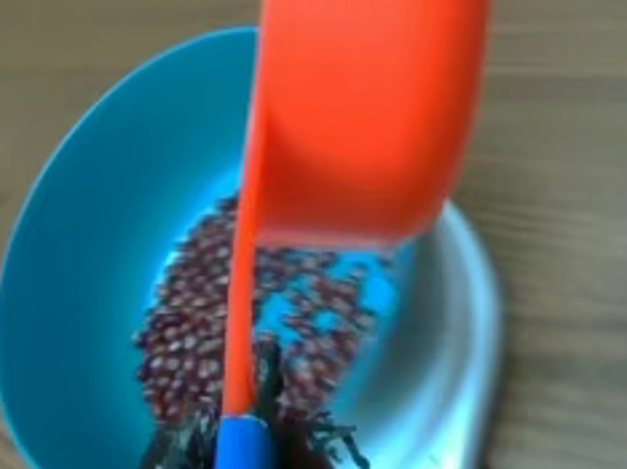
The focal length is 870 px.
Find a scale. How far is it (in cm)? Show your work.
Position in the image: (416, 411)
Opposite edges: (358, 395), (486, 425)
Size in the image = sqrt((486 - 358)^2 + (425 - 395)^2) = 131 px
True size: about 4.5 cm
Distance = focal length * true size / size in the image = 870 * 4.5 / 131 = 29.9 cm
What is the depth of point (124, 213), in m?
0.358
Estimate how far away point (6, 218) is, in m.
0.516
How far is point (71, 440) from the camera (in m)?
0.295
